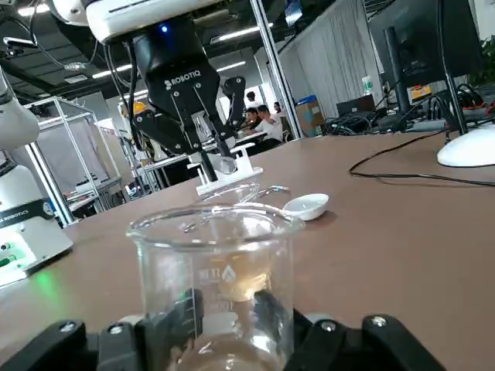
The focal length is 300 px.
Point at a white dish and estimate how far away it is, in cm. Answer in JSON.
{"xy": [310, 206], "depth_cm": 43.5}
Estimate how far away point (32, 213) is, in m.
0.697
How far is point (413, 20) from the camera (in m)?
1.008
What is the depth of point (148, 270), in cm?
11.7
